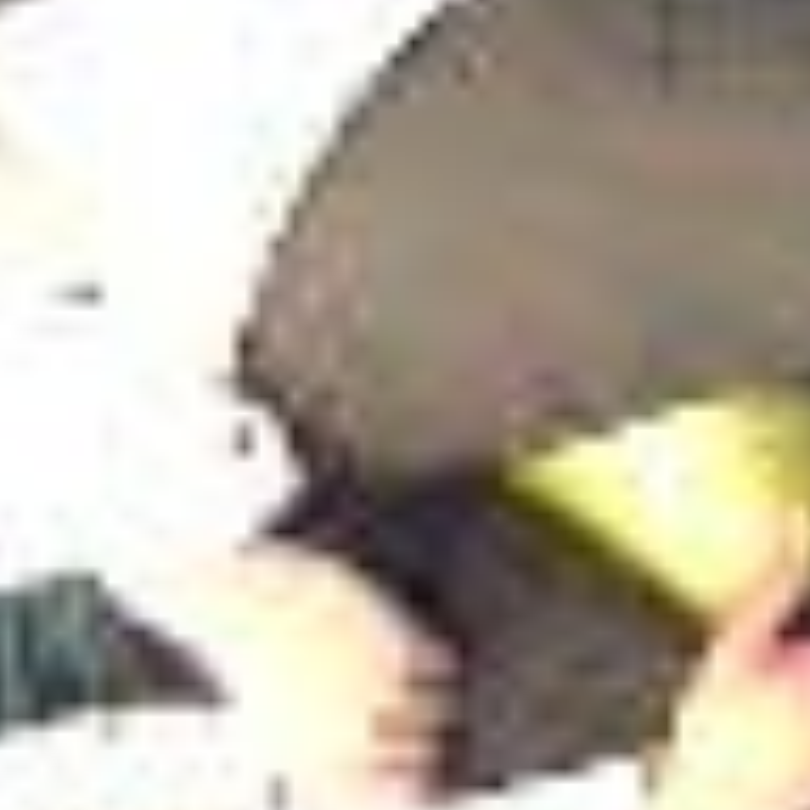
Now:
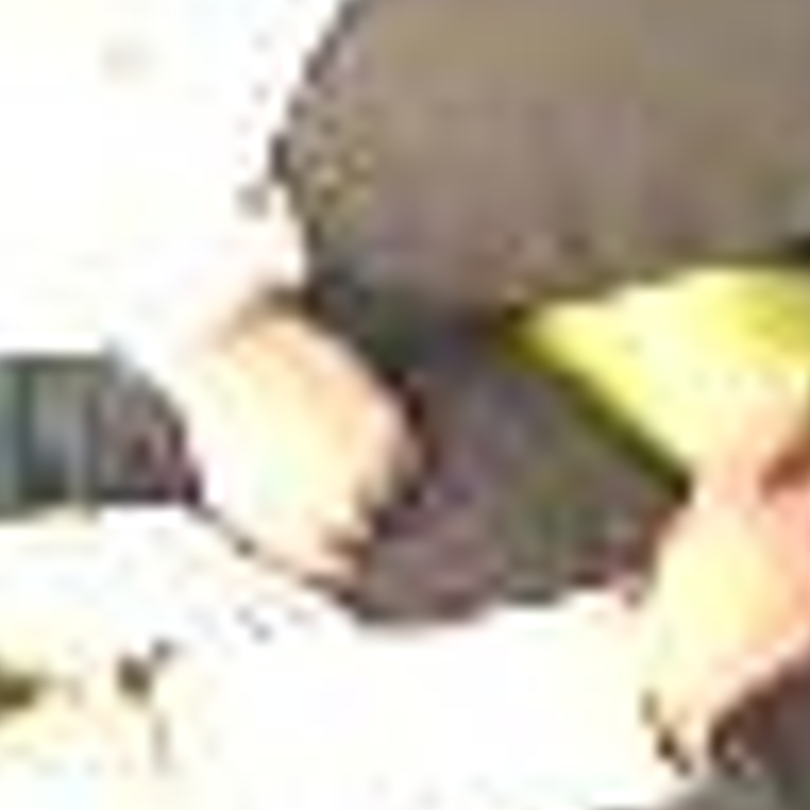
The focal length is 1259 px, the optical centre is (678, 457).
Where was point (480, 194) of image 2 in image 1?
[459, 371]
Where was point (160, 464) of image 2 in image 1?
[169, 671]
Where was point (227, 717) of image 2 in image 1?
out of view
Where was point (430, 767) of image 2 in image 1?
out of view
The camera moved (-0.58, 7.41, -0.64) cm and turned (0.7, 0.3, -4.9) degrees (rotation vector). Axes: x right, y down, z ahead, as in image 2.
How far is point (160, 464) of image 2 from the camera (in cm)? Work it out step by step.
Match in image 1: (169, 671)
Lens distortion: too large to triangulate
Depth by eye ≈ 56.5 cm
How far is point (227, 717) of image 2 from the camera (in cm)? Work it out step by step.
Match in image 1: out of view, so can't triangulate
Depth by eye ≈ 54.2 cm
